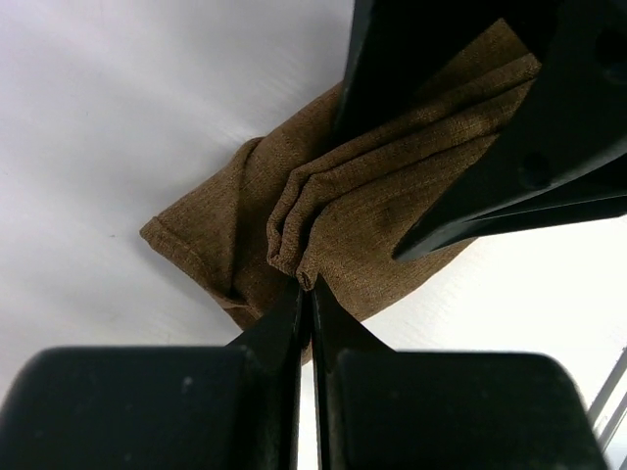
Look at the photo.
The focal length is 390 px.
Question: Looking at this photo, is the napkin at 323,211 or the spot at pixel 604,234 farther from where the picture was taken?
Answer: The spot at pixel 604,234 is further away.

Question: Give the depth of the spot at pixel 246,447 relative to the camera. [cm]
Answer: Depth: 3.7 cm.

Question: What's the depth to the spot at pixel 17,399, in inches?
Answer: It's 1.2 in away.

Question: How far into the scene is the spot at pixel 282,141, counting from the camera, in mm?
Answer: The depth is 166 mm.

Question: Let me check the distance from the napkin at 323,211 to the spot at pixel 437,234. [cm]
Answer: Estimated: 5.1 cm.

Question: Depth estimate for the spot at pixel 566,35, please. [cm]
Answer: I'd estimate 6.3 cm.

